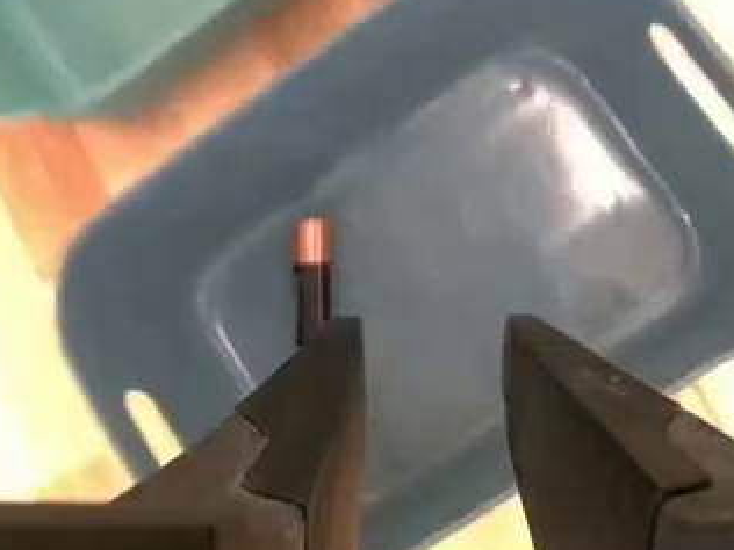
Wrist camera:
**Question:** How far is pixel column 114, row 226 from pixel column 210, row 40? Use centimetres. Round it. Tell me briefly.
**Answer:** Approximately 8 cm.

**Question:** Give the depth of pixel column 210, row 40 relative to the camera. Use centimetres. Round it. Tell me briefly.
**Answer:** 27 cm, roughly.

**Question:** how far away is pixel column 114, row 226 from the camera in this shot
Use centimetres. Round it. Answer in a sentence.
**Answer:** Its depth is about 23 cm.

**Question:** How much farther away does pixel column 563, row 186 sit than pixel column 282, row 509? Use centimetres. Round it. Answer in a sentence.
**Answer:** It's 22 cm deeper.

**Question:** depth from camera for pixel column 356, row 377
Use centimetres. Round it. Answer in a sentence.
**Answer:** I'd say 9 cm.

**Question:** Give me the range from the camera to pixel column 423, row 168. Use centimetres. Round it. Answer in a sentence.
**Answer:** Pixel column 423, row 168 sits about 29 cm away.

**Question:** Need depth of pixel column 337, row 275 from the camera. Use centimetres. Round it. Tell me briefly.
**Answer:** About 29 cm from the camera.

